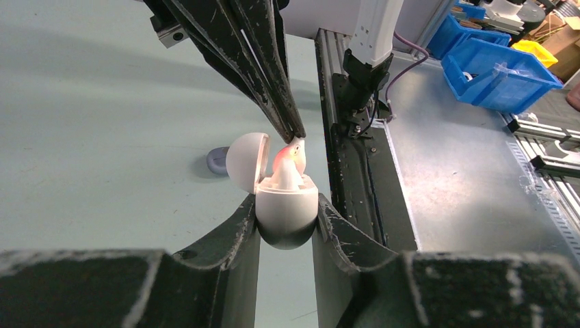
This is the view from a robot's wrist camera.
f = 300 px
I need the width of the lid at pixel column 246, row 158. 0.7 inches
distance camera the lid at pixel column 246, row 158 4.6 inches
